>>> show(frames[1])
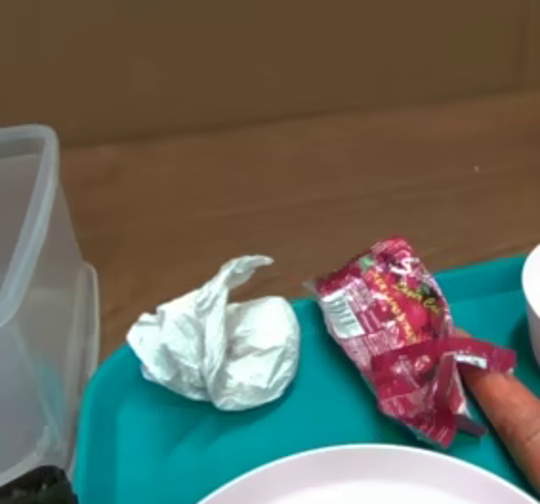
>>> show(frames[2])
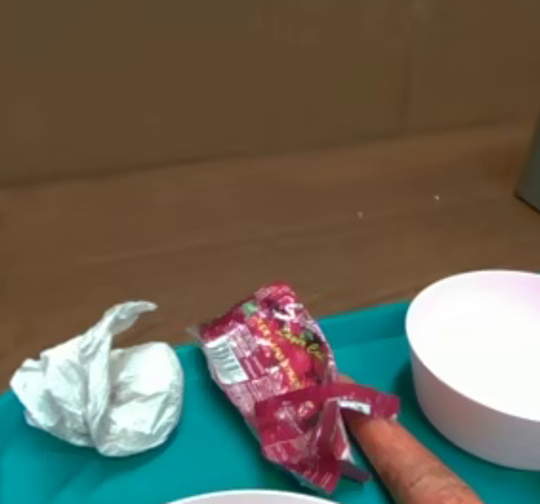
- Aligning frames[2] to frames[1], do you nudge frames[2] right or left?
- Right.
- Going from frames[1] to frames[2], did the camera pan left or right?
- Right.
